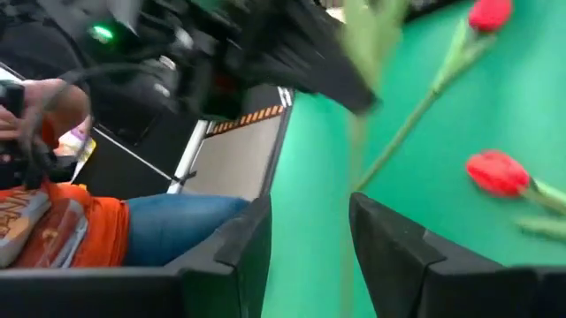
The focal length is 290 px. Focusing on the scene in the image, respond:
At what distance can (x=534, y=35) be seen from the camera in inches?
13.49

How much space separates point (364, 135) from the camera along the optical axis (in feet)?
1.325

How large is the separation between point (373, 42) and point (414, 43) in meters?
0.360

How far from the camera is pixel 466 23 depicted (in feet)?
1.329

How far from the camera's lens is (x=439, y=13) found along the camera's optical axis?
463mm

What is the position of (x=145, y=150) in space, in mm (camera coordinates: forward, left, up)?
(2103, 999, 51)

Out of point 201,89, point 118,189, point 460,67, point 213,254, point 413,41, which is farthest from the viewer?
point 118,189

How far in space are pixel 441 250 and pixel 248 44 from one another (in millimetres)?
139

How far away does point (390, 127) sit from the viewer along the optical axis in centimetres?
38.5

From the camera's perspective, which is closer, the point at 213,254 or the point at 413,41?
the point at 213,254

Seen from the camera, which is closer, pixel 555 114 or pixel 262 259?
pixel 262 259

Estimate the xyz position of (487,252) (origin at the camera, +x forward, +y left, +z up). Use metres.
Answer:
(0.246, -0.179, -0.082)

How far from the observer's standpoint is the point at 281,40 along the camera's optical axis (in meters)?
0.160

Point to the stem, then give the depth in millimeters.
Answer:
(388, 152), 364 millimeters

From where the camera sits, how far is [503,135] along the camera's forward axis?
0.968ft

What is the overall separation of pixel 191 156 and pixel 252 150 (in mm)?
612

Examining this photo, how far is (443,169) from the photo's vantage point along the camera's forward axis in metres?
0.311

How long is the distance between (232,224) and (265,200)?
0.067 feet
